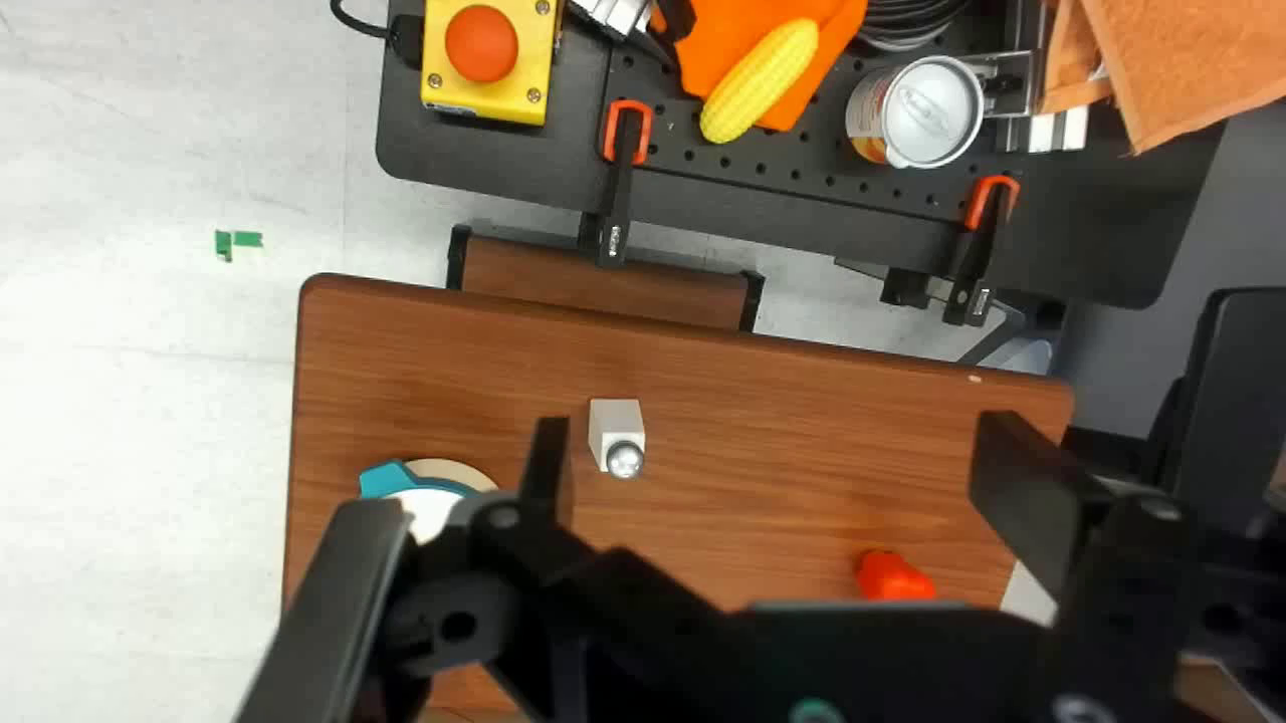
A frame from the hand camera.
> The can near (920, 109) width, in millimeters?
approximately 83 millimeters
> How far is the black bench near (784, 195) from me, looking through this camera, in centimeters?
approximately 51.8 centimeters
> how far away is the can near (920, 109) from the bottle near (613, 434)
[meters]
approximately 0.280 meters
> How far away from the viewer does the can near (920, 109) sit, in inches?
approximately 17.5 inches
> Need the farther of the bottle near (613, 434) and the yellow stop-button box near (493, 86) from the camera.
the bottle
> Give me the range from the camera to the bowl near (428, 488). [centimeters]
approximately 49.3 centimeters
